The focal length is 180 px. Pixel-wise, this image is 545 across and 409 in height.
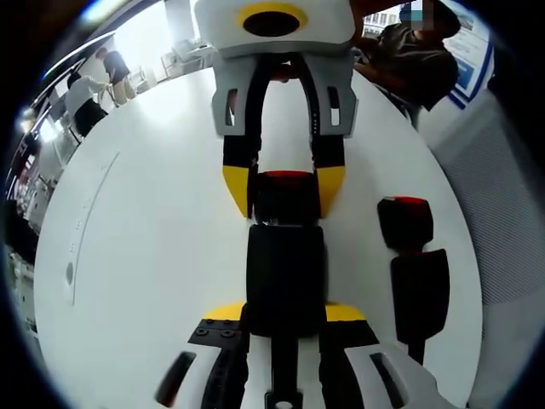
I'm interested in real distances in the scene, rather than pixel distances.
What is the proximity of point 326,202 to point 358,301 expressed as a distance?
0.082 metres

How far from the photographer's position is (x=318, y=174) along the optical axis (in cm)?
12.4

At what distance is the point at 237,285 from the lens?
0.125 meters

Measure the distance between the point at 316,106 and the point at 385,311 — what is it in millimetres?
161

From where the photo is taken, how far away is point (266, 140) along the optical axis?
0.197 meters

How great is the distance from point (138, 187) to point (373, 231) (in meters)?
0.267

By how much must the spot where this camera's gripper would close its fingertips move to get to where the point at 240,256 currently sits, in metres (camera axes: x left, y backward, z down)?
(0.036, -0.020, -0.028)

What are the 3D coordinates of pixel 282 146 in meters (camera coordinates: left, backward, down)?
(-0.001, -0.191, -0.079)

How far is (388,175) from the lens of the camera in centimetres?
17.6

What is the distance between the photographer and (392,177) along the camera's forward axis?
0.175m

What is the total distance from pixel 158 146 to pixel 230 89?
0.183 metres

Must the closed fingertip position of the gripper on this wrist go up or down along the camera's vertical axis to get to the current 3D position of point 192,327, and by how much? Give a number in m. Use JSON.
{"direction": "down", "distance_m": 0.028}

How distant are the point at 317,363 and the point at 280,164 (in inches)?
7.17

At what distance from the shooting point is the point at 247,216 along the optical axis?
0.150m

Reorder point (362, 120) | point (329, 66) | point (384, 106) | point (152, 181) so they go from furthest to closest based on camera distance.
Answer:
point (384, 106), point (362, 120), point (152, 181), point (329, 66)

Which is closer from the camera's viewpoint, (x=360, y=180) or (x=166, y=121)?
(x=360, y=180)

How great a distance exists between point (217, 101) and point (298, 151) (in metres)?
0.107

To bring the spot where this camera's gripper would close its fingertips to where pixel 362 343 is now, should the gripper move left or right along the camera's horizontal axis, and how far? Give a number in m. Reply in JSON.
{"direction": "right", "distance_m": 0.030}

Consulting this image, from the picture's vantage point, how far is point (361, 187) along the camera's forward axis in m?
0.167

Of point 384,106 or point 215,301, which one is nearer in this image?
point 215,301

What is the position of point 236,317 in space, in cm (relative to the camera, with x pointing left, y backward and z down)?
(2.5, -8.6, 5.5)

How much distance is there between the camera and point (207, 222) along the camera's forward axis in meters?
0.149

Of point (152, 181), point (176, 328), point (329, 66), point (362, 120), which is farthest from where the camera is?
point (362, 120)

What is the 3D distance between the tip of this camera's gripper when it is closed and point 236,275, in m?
0.043

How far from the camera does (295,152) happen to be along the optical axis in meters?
0.187

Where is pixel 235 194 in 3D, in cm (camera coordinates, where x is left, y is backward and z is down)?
(3.6, -13.8, -1.8)

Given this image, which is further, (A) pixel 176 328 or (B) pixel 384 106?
(B) pixel 384 106
